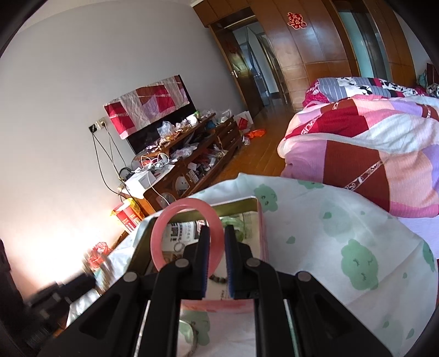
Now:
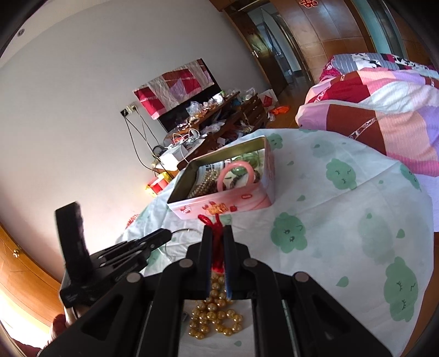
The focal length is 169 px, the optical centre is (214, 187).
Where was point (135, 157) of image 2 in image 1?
[101, 179]
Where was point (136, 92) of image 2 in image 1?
[106, 107]
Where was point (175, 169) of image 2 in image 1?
[141, 197]
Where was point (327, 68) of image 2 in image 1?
[313, 93]
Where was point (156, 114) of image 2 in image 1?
[125, 133]
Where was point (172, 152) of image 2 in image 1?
[138, 178]
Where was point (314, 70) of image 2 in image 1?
[293, 92]
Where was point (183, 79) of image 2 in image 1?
[158, 96]
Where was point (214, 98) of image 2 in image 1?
[188, 119]
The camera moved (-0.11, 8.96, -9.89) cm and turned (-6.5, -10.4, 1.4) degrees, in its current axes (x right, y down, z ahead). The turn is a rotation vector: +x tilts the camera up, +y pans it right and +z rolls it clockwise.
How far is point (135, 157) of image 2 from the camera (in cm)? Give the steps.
In image 1: (101, 179)
Lens distortion: too large to triangulate
Estimated depth ≈ 146.4 cm
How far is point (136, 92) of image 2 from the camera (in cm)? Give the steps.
In image 1: (106, 107)
Lens distortion: too large to triangulate
Estimated depth ≈ 118.9 cm
